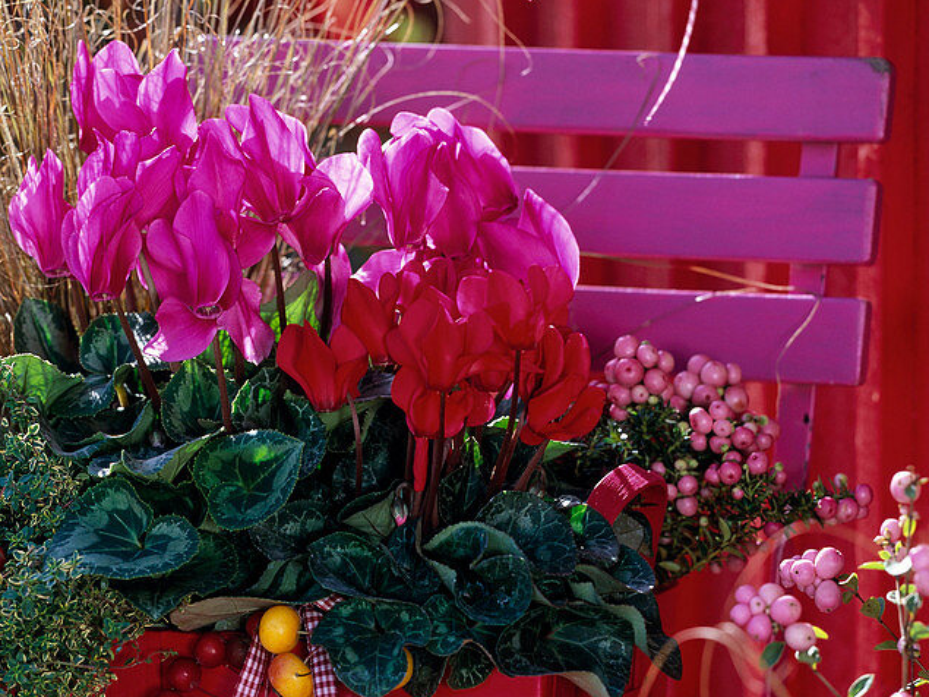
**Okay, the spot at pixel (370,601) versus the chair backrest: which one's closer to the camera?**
the spot at pixel (370,601)

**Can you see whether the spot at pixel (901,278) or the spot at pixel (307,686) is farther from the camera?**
the spot at pixel (901,278)

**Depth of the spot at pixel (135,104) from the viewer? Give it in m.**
1.48 m

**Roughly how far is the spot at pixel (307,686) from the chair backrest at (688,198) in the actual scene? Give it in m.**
0.44 m

